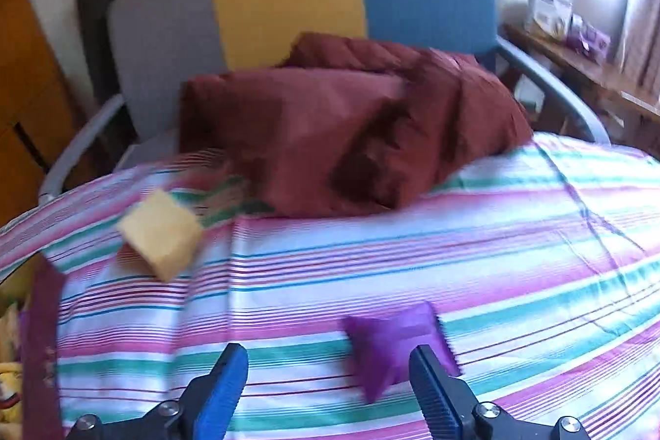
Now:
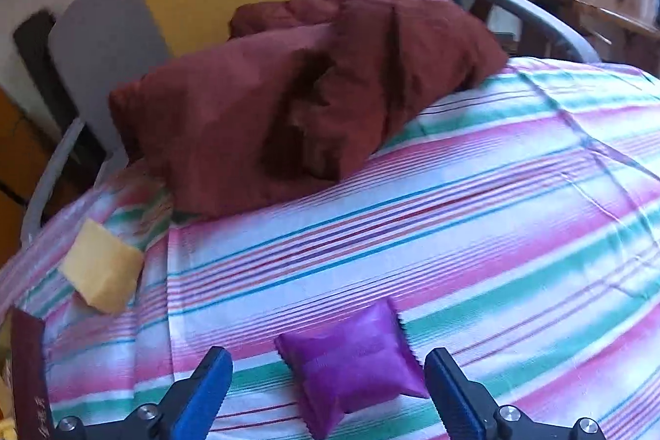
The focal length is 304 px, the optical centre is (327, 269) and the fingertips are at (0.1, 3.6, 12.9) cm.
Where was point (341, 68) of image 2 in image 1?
[414, 122]
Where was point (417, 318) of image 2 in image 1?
[448, 321]
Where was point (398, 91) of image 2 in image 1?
[451, 149]
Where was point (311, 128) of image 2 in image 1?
[384, 164]
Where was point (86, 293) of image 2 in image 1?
[149, 254]
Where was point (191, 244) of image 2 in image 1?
[259, 234]
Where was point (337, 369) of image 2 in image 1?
[394, 345]
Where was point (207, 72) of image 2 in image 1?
[304, 94]
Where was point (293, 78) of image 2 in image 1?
[371, 118]
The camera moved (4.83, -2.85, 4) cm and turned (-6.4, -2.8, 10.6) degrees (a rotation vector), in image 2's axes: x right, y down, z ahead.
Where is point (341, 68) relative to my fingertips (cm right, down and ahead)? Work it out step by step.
Match in image 1: (414, 122)
Lens distortion: too large to triangulate
Depth by eye ≈ 17.1 cm
Right of the camera ≈ 1.0 cm
Down from the camera ≈ -13.5 cm
Offset = (right, down, depth) − fingertips = (1.0, -13.5, 17.1) − (0.1, 3.6, 12.9) = (0.9, -17.1, 4.2) cm
Would the fingertips close on that exact spot? no
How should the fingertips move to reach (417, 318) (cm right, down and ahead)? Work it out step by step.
Match in image 1: (448, 321)
Lens distortion: small
With the camera's turn undone = (448, 321) rotated by (6.4, 2.8, -10.6) degrees = (469, 263)
Shift in y = 263 − 318 = -55 px
Pixels from centre = 263 − 269 = -6 px
Depth = (focal length × move down − pixels from centre × move ahead) ÷ shift = (304 × (-2.85) − (-6) × 4) ÷ (-55) = (-866.4 − (-24)) ÷ (-55) = -842.4 ÷ (-55) = 15.3 cm
Right of the camera ≈ 4.7 cm
Down from the camera ≈ 2.6 cm
Offset = (right, down, depth) − fingertips = (4.7, 2.6, 15.3) − (0.1, 3.6, 12.9) = (4.6, -1.0, 2.4) cm
Would the fingertips close on that exact spot? no
